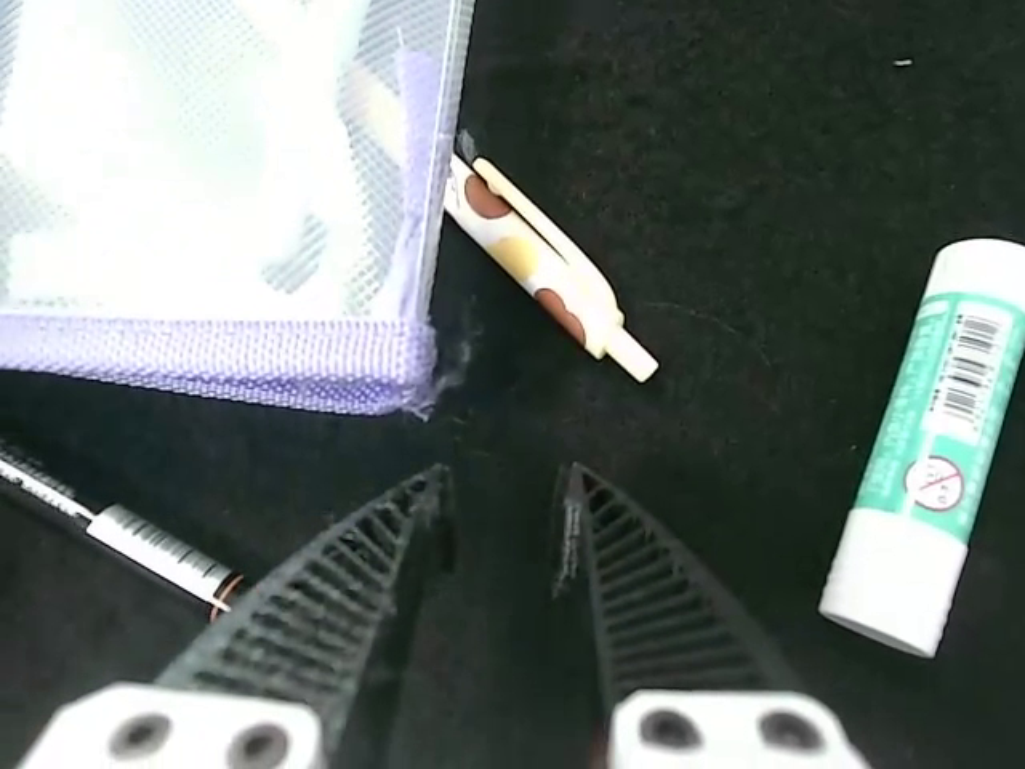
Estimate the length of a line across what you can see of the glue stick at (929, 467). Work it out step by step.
Actual size ≈ 8.5 cm
Opposite edges: (873, 638), (1006, 241)
Size in the image = sqrt((1006 - 873)^2 + (638 - 241)^2) = 419 px
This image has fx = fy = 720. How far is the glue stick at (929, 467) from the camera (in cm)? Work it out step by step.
Depth = focal length * actual size / size in the image = 720 * 8.5 / 419 = 14.6 cm
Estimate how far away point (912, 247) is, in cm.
16.6
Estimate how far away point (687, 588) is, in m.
0.101
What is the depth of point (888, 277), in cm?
16.5
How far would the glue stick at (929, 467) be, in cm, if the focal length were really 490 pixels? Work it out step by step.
Depth = focal length * actual size / size in the image = 490 * 8.5 / 419 = 9.9 cm
